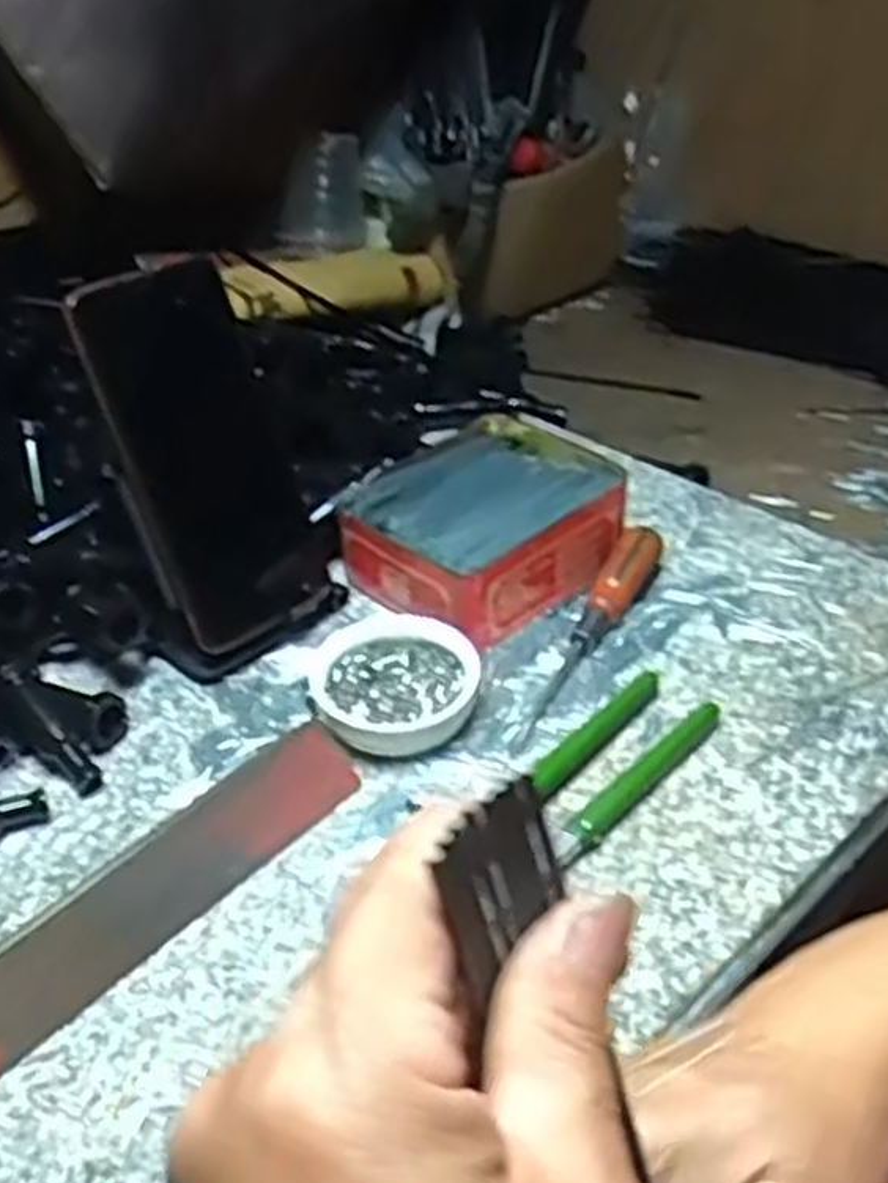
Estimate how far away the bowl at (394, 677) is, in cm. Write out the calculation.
Endpoints: (307, 686), (481, 686)
Physical span ≈ 7.7 cm
Apparent span = 481 − 307 = 174 px
Focal length ≈ 1160 px
Depth = focal length × physical span / apparent span = 1160 × 7.7 / 174 = 51.3 cm
